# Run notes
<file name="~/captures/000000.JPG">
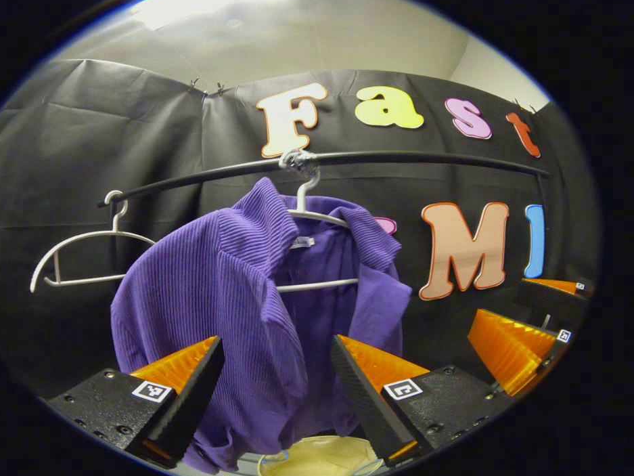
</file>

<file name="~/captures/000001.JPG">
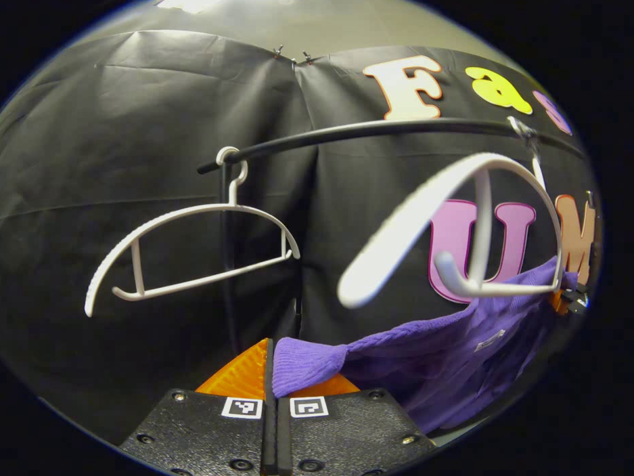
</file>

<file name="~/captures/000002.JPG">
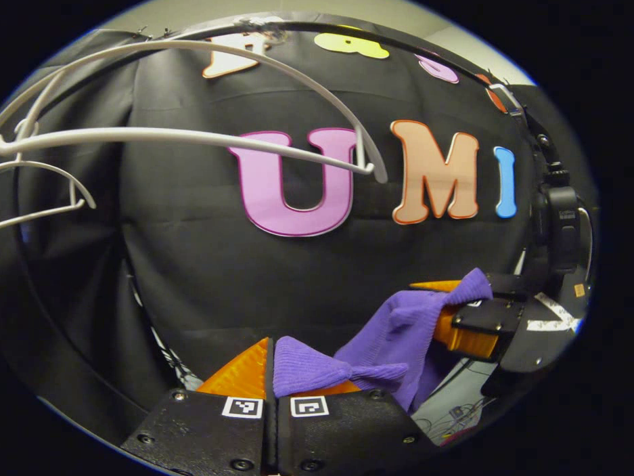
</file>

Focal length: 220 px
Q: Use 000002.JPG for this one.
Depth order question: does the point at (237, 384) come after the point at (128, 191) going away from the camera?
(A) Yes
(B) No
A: (B)
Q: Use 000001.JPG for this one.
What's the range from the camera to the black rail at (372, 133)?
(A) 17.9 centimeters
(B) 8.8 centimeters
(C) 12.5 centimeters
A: (A)
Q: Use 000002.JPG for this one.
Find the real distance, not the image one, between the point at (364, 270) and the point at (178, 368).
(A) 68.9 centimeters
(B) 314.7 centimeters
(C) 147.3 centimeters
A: (A)
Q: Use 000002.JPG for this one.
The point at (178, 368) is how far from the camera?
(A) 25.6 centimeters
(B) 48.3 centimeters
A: (B)
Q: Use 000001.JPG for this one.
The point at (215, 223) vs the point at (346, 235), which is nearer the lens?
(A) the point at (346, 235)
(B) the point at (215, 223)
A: (B)
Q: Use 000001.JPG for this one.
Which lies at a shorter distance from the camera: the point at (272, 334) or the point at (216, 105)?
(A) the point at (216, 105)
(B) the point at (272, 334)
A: (A)
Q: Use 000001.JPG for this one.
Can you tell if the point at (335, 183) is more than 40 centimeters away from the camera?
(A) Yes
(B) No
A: (A)
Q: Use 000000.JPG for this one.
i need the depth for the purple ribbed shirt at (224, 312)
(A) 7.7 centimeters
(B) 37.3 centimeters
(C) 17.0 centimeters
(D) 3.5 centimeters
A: (C)
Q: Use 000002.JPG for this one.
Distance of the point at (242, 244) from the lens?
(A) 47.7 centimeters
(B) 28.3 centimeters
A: (A)
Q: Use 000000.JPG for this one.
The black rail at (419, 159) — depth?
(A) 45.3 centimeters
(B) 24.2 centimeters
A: (B)
